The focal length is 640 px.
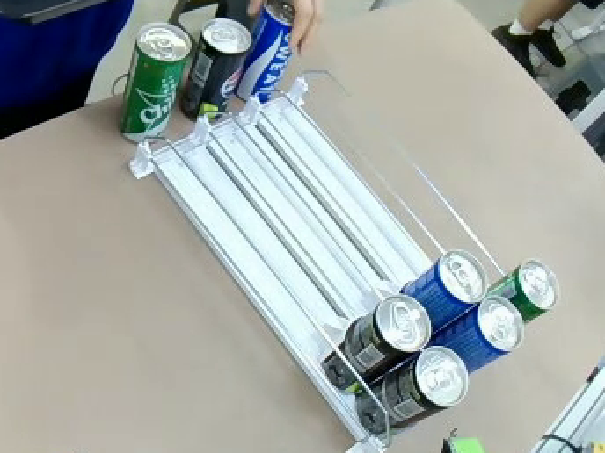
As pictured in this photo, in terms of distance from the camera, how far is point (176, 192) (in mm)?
643

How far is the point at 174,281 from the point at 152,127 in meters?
0.168

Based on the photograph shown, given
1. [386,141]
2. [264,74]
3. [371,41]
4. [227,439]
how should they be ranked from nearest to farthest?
[227,439] → [264,74] → [386,141] → [371,41]

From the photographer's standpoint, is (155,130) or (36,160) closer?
(36,160)

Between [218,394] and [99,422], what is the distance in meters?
0.113

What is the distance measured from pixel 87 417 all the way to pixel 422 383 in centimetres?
28.4

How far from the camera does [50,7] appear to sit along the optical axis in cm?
53.4

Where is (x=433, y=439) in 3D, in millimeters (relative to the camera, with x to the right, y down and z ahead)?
(139, 216, 623)

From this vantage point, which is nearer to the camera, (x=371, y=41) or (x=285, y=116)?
(x=285, y=116)

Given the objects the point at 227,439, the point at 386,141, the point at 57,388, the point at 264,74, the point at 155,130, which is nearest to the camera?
the point at 57,388

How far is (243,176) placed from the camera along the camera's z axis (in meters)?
0.686

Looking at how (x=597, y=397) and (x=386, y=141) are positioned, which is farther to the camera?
(x=597, y=397)

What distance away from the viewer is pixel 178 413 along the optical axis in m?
0.537

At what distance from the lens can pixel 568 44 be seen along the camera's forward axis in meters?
2.876

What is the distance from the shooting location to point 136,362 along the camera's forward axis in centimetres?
54.6

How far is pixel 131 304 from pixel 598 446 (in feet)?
2.247

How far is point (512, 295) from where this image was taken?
583mm

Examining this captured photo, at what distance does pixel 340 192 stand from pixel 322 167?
0.118ft

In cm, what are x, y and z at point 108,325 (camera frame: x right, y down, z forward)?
(-17.5, 8.9, 55.2)

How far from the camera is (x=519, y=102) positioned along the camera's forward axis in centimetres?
98.7

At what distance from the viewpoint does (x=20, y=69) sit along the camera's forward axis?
31.06 inches

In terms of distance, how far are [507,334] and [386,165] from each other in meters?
0.310

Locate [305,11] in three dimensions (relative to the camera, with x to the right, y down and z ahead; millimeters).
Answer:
(7, -224, 638)
